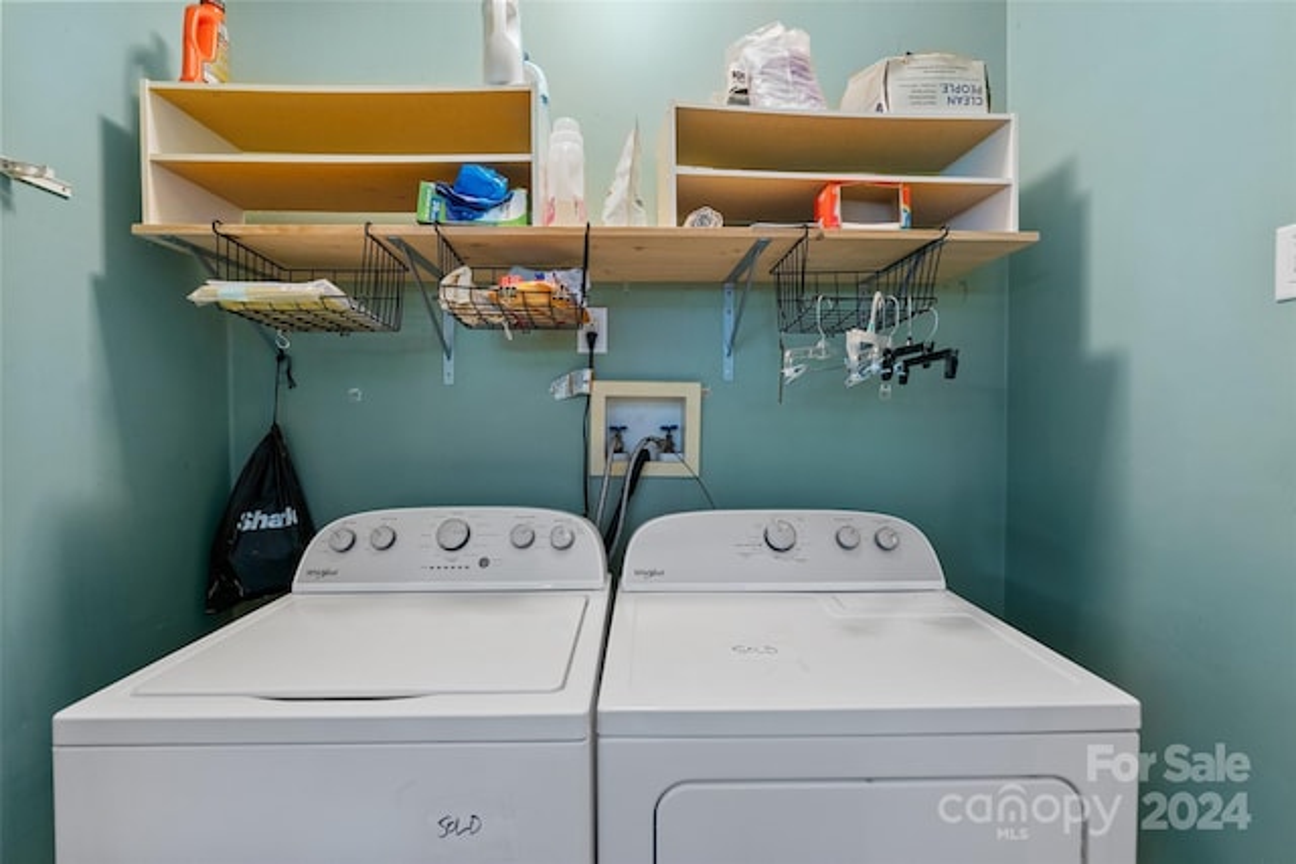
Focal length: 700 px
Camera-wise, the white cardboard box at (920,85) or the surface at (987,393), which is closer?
I'd say the white cardboard box at (920,85).
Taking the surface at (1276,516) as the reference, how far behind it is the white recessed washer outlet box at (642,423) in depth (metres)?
My estimate is 0.51 metres.
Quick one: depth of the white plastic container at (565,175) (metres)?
It's about 1.15 metres away.
